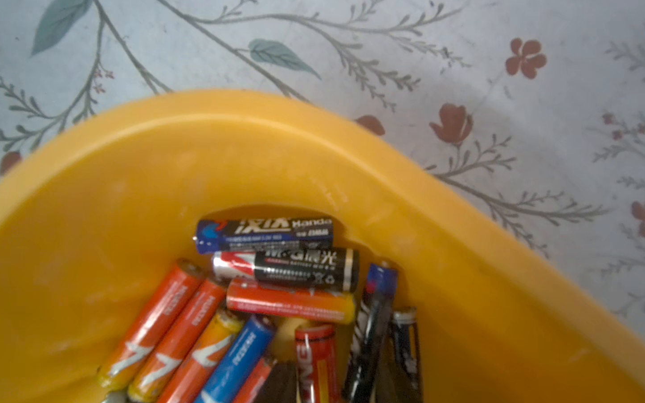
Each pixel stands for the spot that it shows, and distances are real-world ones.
If I drew a straight line from the spot at (x=313, y=370) to the spot at (x=155, y=294), how long would it be?
Answer:
Straight line: 2.2 inches.
If I drew a straight line from the spot at (x=605, y=61) to the spot at (x=380, y=299), how long would it be?
Answer:
Straight line: 5.2 inches.
If I drew a straight line from the spot at (x=485, y=107) to the spot at (x=286, y=363), how long would it be?
Answer:
Straight line: 4.6 inches.
So how far away from us is the spot at (x=286, y=363) in this picture?
Answer:
The depth is 3.6 inches.
What's the camera depth reading for the spot at (x=313, y=370)?
Answer:
3.6 inches.
is the camera less than 2.1 inches away from the spot at (x=155, y=294)
Answer yes or no.
Answer:
No.
Checking: how far is the spot at (x=485, y=107) from my camera right now?
Answer:
Looks like 4.7 inches.
How far does the camera sit from the spot at (x=163, y=290)?
Answer:
That's 3.8 inches.
